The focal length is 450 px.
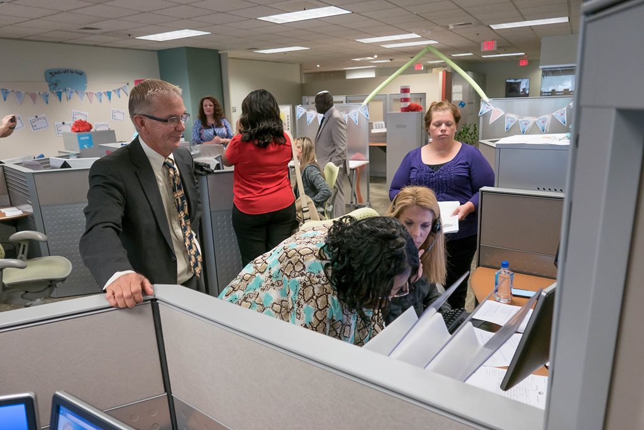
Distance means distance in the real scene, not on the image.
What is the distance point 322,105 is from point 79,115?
5058mm

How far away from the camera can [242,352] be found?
27.8 inches

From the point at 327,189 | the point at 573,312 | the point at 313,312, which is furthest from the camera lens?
the point at 327,189

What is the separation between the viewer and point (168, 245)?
5.27 feet

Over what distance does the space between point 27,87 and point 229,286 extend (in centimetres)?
711

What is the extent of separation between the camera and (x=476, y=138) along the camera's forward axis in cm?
1112

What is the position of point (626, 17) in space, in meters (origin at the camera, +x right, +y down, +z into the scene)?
(0.19, -0.13, 0.29)

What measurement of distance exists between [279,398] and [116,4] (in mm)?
5086

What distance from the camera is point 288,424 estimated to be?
679 millimetres

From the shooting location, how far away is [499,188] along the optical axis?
6.86ft

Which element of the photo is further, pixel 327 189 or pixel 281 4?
pixel 281 4

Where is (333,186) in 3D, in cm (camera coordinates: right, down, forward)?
(9, -24, 381)

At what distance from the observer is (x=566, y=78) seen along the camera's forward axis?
7348 mm

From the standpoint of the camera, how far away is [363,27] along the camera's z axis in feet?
22.8

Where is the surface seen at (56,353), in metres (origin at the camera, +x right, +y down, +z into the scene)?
(-0.47, 0.25, 0.79)

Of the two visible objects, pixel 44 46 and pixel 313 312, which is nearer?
pixel 313 312

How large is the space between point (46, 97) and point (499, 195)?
735 cm

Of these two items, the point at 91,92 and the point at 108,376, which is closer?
the point at 108,376

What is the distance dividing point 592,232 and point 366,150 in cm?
601

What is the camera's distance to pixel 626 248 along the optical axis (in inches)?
13.5

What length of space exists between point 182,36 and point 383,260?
277 inches

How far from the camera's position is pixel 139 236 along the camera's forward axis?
5.06ft

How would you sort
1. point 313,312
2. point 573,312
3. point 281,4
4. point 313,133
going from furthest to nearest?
point 313,133 → point 281,4 → point 313,312 → point 573,312
